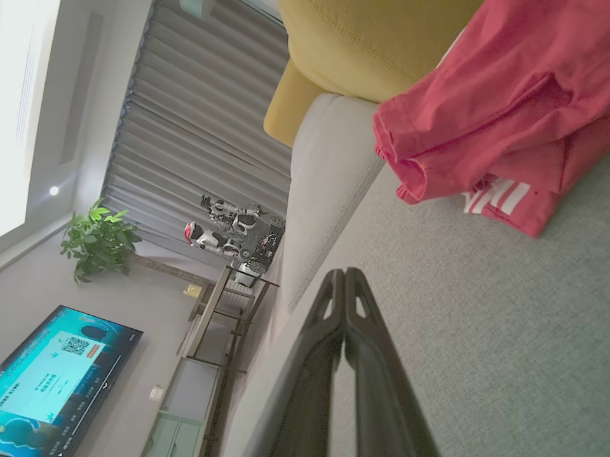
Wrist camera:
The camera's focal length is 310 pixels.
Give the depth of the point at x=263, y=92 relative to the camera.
368 cm.

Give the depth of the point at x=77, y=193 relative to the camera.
405 cm.

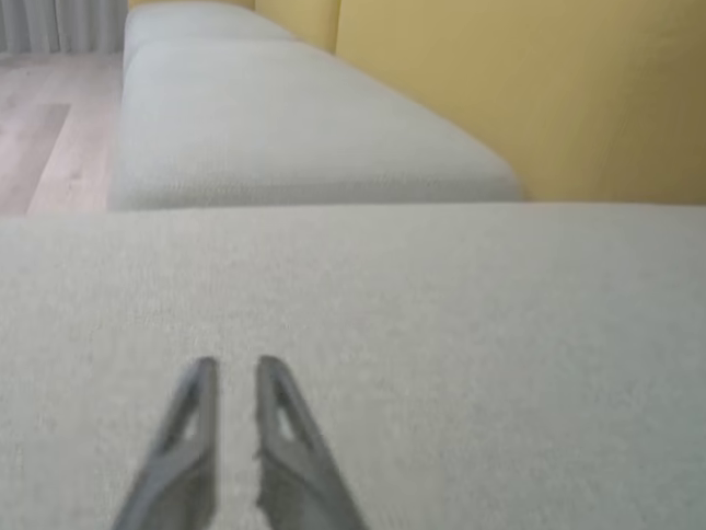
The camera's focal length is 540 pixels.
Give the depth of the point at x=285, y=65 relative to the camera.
119 cm.

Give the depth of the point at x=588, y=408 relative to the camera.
30 cm.

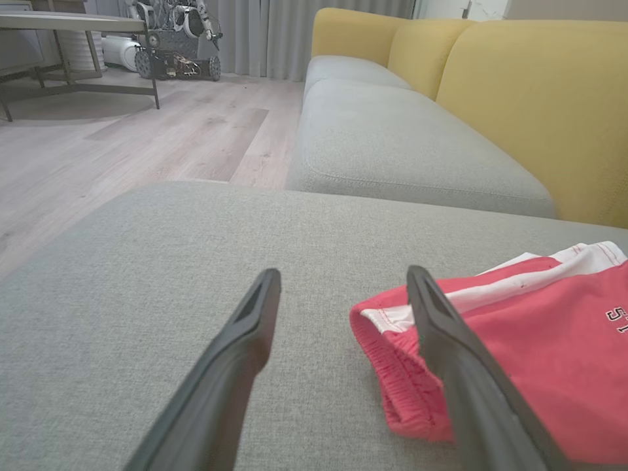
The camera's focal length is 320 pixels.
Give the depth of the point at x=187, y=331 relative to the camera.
23 cm.

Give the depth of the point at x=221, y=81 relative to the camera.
305 cm.

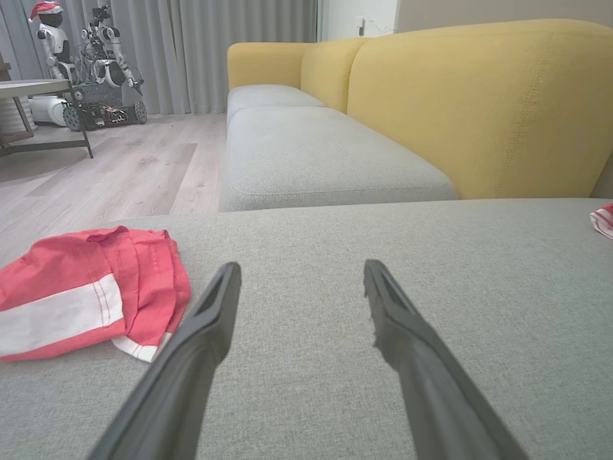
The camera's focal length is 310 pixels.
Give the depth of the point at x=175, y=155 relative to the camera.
206 cm.

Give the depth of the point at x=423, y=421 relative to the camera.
6 cm.

